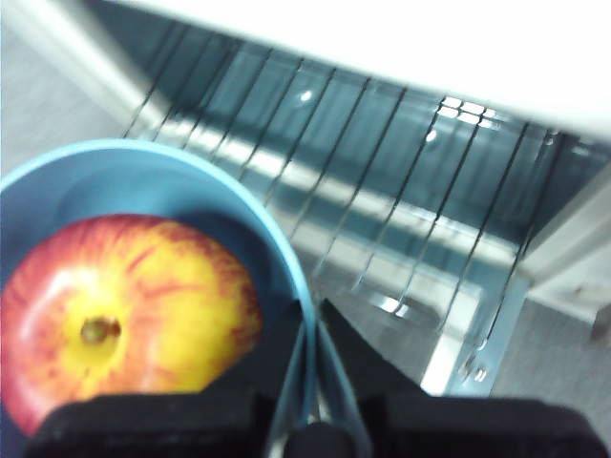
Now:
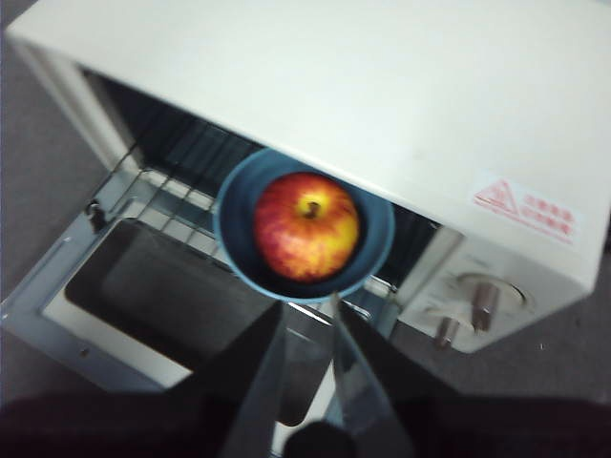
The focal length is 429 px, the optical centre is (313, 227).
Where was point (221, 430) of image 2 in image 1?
on the gripper
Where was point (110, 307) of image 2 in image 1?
hidden
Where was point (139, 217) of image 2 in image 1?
hidden
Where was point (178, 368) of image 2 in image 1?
hidden
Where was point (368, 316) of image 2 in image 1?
[480, 292]
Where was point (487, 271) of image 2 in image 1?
out of view
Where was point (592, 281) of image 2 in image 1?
out of view
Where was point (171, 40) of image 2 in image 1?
out of view
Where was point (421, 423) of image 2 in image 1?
on the gripper
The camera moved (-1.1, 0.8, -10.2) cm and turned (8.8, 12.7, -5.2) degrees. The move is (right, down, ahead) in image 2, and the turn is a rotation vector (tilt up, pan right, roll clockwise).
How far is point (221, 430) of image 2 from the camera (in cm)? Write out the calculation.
Match in image 1: it moves with the camera, so can't triangulate
Estimated depth ~ 6.2 cm
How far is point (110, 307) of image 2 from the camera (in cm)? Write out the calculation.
Match in image 1: hidden, so can't triangulate
Estimated depth ~ 38.8 cm
